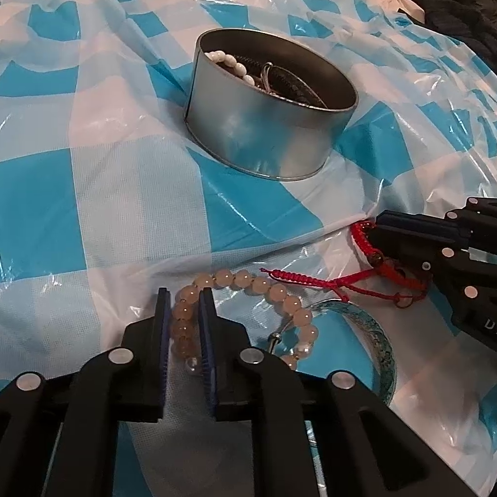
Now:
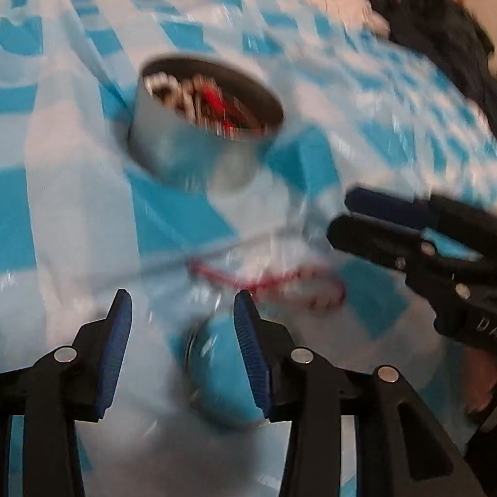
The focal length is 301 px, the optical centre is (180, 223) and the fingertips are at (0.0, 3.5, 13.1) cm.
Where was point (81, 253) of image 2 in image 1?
[140, 247]
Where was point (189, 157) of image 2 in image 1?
[262, 136]
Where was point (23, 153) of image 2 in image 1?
[67, 136]
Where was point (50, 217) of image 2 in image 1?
[102, 206]
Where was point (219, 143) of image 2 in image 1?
[295, 118]
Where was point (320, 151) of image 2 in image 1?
[390, 132]
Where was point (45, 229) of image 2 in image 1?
[96, 220]
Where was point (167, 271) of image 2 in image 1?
[243, 266]
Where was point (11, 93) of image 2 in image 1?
[49, 77]
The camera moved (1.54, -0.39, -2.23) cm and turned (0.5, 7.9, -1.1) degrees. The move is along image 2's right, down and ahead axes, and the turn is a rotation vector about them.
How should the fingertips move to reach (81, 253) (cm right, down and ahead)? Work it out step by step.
Match in image 1: (140, 247)
Lens distortion: too large to triangulate
Depth ~ 14.4 cm
Right of the camera ~ -4.9 cm
Down from the camera ~ 1.5 cm
From the fingertips = (right, down, depth) - fingertips = (-4.9, 1.5, 14.4) - (0.0, 3.5, 13.1) = (-4.9, -2.0, 1.3) cm
Would the fingertips close on that exact spot? no
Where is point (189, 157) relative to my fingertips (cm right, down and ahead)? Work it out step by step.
Match in image 1: (262, 136)
Lens distortion: too large to triangulate
Depth ~ 16.6 cm
Right of the camera = (x - centre x) * depth / focal length = (189 - 180) * 16.6 / 301 = 0.5 cm
Down from the camera = (y - centre y) * depth / focal length = (157 - 223) * 16.6 / 301 = -3.6 cm
From the fingertips = (right, down, depth) - fingertips = (0.5, -3.6, 16.6) - (0.0, 3.5, 13.1) = (0.5, -7.1, 3.5) cm
Would the fingertips close on that exact spot? no
